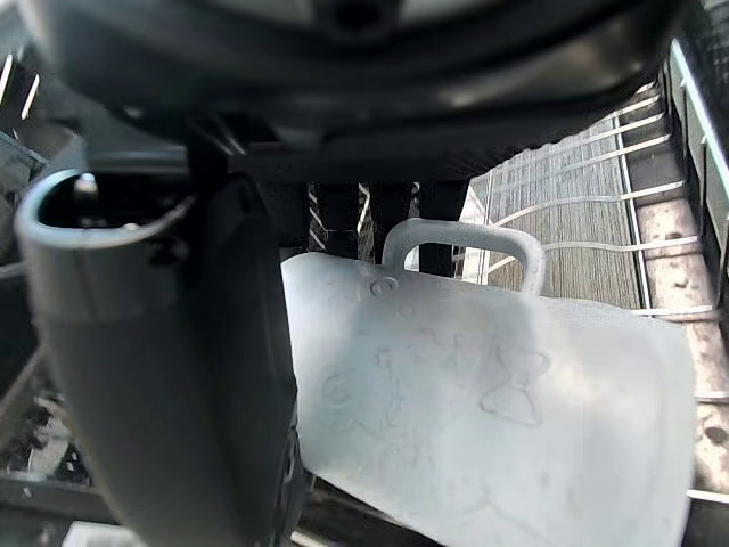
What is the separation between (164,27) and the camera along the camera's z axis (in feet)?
0.125

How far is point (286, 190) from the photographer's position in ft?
0.334

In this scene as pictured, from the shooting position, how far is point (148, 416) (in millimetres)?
44

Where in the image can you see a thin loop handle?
[461,243]

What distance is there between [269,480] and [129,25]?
0.069 metres

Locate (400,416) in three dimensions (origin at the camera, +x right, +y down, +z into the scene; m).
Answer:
(0.007, 0.029, 0.074)

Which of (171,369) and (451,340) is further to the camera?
(451,340)

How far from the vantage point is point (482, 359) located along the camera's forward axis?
0.076m

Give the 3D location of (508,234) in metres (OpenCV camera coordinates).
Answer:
(0.047, -0.016, 0.113)

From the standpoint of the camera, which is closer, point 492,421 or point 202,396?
point 202,396

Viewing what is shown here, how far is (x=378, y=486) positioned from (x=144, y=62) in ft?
0.258

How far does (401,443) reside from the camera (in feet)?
0.234

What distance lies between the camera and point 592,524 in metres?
0.059

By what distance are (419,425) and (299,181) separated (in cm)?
5.9

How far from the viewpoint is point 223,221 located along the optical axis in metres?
0.047

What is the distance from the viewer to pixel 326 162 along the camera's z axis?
0.066m

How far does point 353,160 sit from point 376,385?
1.93 inches
